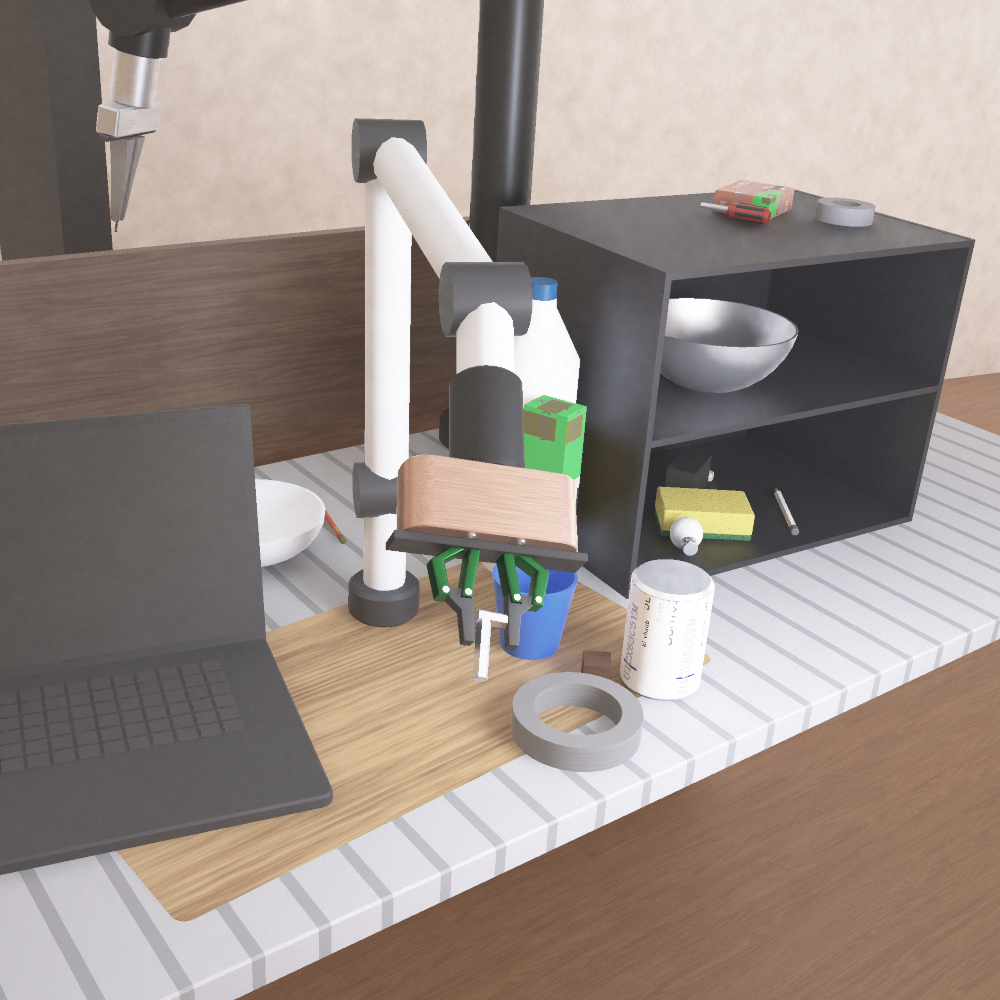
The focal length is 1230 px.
[request] Say whether the bulb @ (686, 535) is located less than 0.7 m from the camera that shot this. Return a boolean.
[reply] false
[request] Report the depth value at the spot at pixel (308, 211).
[reply] It's 3.44 m away.
[request] Estimate the camera's range to the hex key @ (484, 640).
[reply] 0.78 m or so.
[request] i need the depth for the block @ (689, 470)
[reply] The block @ (689, 470) sits about 1.47 m away.
[request] The bowl @ (723, 330) further away than the spot at pixel (162, 475)? Return a boolean.
[reply] true
[request] How far from the camera would you say the spot at pixel (596, 881) is?
[reply] Depth: 2.16 m.
[request] Find the distance between the spot at pixel (812, 189) and the camera.
[reply] 4.18 m from the camera.
[request] The spot at pixel (1, 601) closer than the spot at pixel (831, 278)? Return a boolean.
[reply] true
